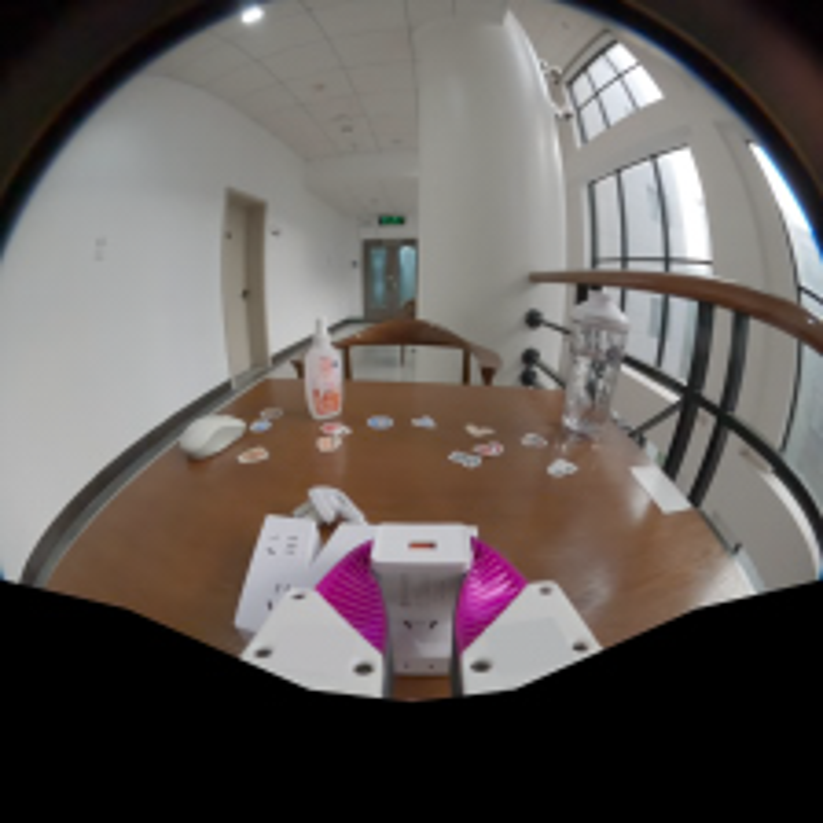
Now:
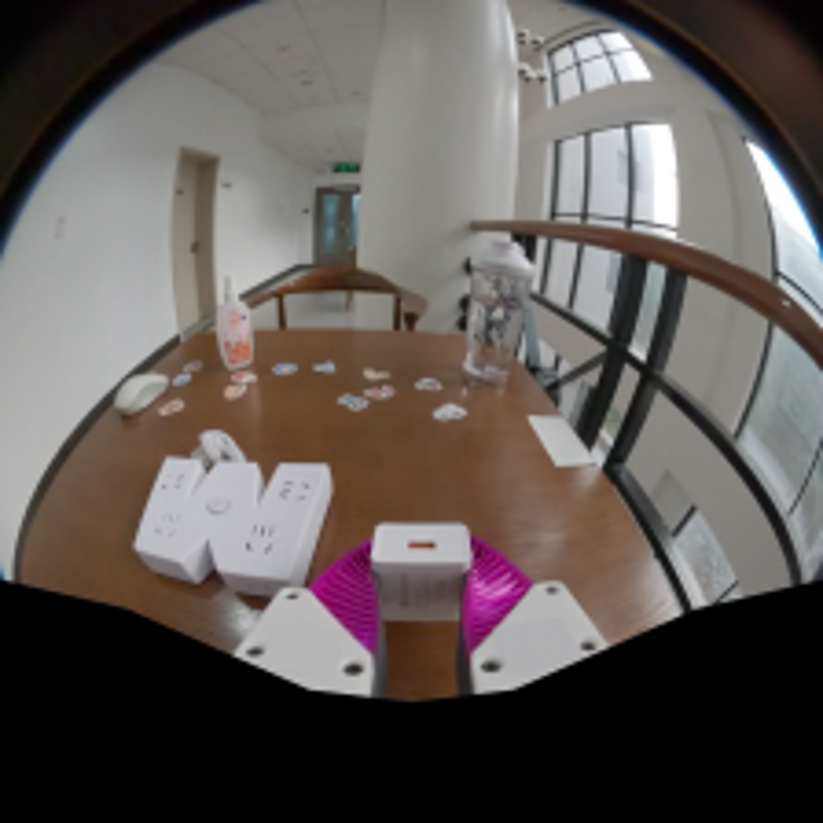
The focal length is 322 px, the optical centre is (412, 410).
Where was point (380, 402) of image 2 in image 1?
[492, 458]
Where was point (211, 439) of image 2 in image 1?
[322, 496]
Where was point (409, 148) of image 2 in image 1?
[464, 198]
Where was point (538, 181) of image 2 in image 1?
[577, 228]
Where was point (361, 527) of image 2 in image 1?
hidden
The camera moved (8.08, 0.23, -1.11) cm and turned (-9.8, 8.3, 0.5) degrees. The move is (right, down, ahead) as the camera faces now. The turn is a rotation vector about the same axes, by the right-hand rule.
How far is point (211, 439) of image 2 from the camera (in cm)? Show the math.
In image 1: (322, 496)
Lens distortion: too large to triangulate
Estimated depth ~ 26.3 cm
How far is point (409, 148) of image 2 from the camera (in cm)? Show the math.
In image 1: (464, 198)
Lens distortion: too large to triangulate
Estimated depth ~ 115.5 cm
